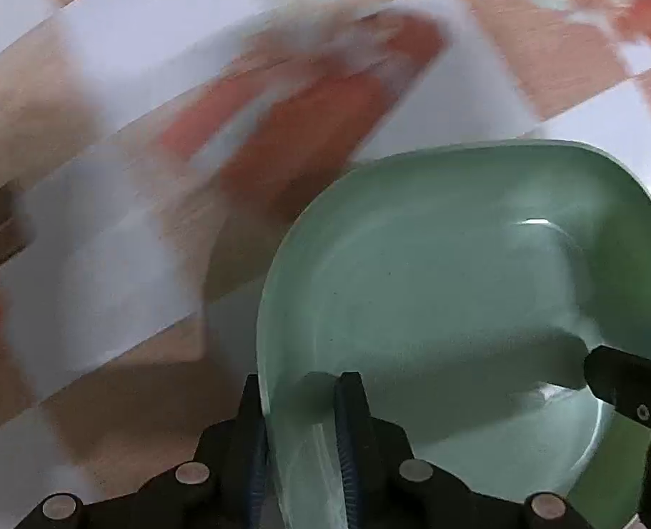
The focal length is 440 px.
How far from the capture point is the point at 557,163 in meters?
0.117

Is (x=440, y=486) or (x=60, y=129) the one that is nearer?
(x=440, y=486)

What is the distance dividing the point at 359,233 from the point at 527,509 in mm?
82

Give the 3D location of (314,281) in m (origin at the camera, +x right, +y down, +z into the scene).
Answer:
(-0.003, 0.004, 0.117)

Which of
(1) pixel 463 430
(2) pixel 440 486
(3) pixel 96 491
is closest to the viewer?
(2) pixel 440 486

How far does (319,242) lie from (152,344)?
0.053 meters

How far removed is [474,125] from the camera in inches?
4.75

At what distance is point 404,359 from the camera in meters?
0.126

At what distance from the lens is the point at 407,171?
11.2cm

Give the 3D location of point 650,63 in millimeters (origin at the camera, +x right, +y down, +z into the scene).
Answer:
(134, -83, 130)

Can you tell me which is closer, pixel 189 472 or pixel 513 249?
pixel 189 472

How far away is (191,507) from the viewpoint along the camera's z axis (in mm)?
68

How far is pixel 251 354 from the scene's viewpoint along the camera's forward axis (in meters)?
0.114

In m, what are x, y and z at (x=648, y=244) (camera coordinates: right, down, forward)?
(0.109, -0.008, 0.119)

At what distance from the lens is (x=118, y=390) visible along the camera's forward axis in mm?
110

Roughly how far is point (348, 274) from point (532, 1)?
4.66 inches

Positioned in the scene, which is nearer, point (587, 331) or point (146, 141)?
point (146, 141)

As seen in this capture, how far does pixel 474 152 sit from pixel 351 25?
0.053 meters

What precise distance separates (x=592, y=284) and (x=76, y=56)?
18.5 centimetres

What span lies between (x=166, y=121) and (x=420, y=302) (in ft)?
0.291

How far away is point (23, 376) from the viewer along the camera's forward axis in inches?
4.19

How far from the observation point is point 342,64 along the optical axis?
0.386ft

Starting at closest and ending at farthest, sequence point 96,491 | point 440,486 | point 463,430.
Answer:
point 440,486
point 96,491
point 463,430
